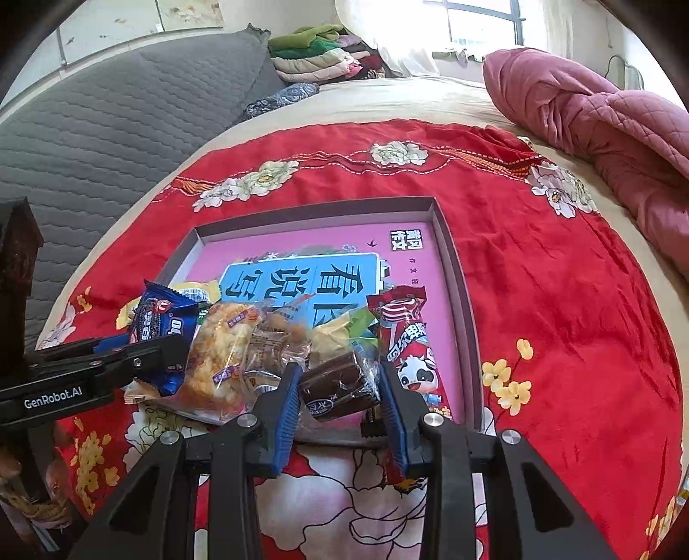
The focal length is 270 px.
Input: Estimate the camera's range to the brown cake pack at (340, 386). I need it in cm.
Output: 10.7 cm
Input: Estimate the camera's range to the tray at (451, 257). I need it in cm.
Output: 19.8 cm
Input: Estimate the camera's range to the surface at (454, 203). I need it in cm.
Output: 27.5 cm
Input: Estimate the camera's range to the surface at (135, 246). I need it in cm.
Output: 36.4 cm
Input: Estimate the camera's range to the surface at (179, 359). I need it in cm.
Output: 13.7 cm
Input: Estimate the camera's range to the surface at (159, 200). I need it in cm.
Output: 46.5 cm
